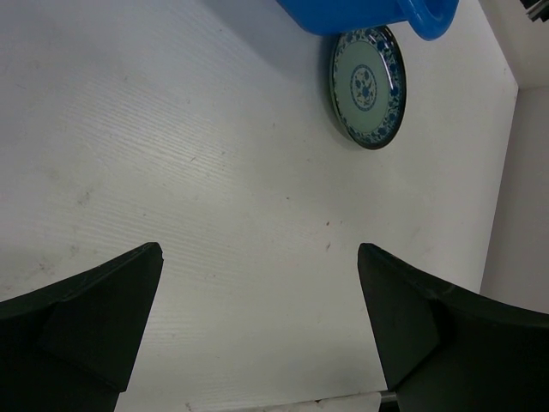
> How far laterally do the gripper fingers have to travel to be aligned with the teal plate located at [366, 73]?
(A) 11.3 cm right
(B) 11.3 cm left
(A)
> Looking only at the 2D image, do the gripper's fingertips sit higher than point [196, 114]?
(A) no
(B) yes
(A)
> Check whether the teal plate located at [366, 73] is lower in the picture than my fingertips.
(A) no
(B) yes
(A)
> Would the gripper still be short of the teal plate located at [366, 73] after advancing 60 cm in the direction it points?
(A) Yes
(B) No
(B)
